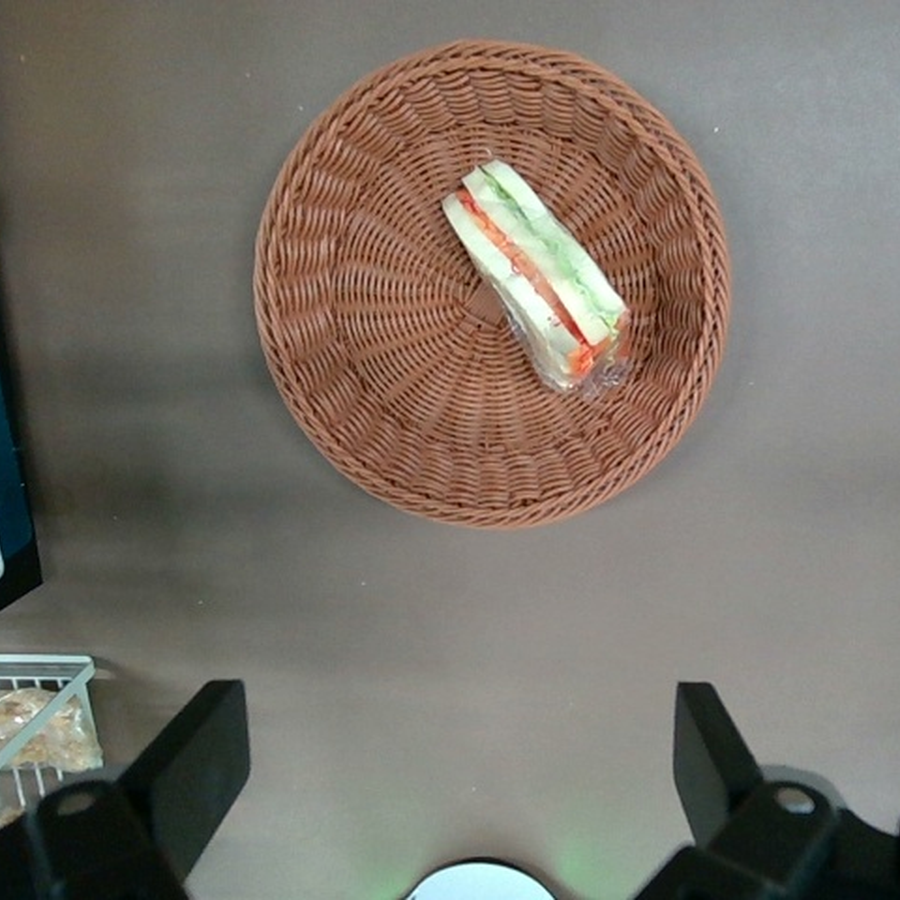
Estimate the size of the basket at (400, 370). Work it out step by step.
True size ≈ 28.8 cm
Opposite edges: (470, 523), (514, 45)
Size in the image = sqrt((514 - 470)^2 + (523 - 45)^2) = 480 px
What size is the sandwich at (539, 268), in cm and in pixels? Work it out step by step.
True size ≈ 16.1 cm
Opposite edges: (480, 167), (608, 383)
Size in the image = sqrt((608 - 480)^2 + (383 - 167)^2) = 251 px
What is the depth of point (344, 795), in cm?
63.7
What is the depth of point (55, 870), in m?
0.091
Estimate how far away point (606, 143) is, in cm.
43.8
